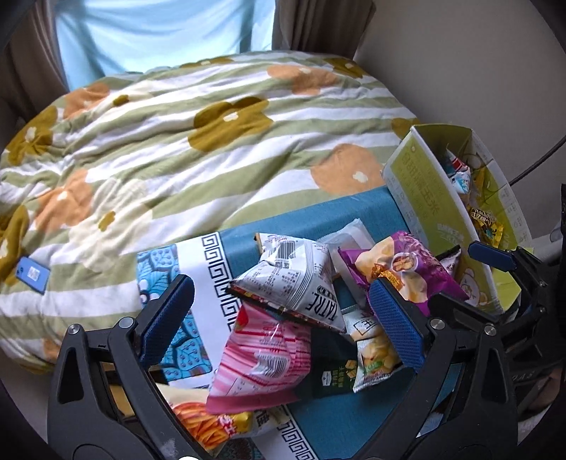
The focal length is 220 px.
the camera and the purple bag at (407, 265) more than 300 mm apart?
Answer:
No
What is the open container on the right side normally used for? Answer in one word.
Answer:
Storage
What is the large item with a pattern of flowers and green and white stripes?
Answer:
A bed cover
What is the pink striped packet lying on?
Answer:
A patterned blue cloth
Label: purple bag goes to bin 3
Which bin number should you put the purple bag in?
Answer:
Bin 3
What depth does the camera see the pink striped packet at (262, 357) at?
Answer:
Around 158 mm
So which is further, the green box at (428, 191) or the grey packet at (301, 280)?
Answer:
The green box
